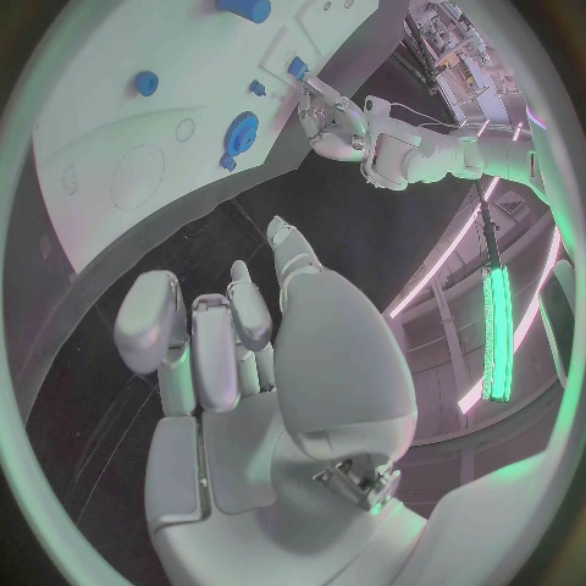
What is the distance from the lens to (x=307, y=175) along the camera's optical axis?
73.9 centimetres

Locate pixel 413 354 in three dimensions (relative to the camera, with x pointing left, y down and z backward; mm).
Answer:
(-1968, 784, -2064)

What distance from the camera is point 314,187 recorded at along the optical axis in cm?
76.1

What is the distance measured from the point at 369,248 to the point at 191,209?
2.907ft

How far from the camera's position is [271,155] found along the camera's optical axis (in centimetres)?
36.5

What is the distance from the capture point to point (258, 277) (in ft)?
2.80

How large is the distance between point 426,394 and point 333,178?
2.42 m

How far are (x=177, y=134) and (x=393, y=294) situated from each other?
1212 mm

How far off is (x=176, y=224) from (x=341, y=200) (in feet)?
2.49

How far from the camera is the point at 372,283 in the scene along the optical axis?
96.7 centimetres

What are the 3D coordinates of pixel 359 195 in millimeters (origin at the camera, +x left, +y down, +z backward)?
(-369, -396, -742)

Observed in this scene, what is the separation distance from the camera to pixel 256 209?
0.84 metres

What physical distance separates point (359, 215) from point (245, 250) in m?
0.62

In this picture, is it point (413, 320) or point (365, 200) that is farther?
point (413, 320)

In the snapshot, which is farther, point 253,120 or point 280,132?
point 280,132

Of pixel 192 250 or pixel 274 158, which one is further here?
pixel 192 250

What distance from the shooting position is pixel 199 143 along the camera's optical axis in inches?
6.32

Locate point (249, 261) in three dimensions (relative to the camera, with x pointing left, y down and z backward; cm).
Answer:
(19.5, -12.5, -83.1)

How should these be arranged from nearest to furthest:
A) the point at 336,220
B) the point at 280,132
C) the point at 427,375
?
the point at 280,132 → the point at 336,220 → the point at 427,375

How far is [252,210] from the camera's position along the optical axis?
841 millimetres

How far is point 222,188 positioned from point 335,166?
0.64 meters

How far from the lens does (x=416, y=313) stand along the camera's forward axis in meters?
2.19

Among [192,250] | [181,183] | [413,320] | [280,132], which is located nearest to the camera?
[181,183]
